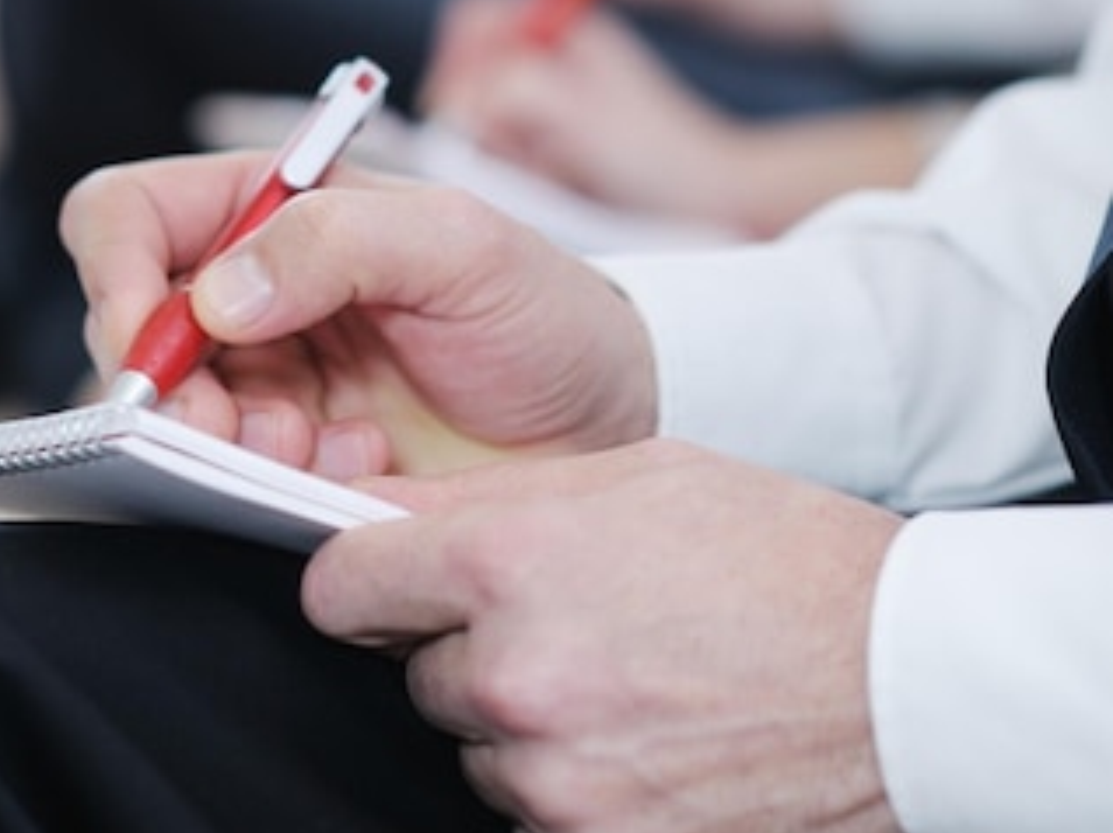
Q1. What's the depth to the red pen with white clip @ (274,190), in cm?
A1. 111.2 centimeters.

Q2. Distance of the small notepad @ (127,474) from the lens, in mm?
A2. 1035 millimeters.

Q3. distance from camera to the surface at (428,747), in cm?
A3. 107.8 centimeters.

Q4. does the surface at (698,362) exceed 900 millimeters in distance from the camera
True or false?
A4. True.

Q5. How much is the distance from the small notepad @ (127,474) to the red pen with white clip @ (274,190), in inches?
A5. 4.3 inches.

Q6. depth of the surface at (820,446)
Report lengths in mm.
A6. 1158 millimeters.

